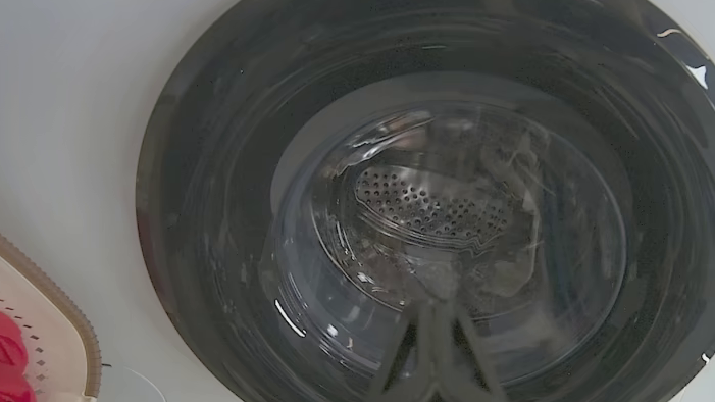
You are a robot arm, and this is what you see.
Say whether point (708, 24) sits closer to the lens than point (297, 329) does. yes
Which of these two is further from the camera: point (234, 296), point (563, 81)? It would be point (234, 296).
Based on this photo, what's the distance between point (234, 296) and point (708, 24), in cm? Just about 39.8 cm.
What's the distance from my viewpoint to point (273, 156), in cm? I'd say 37.0 cm.
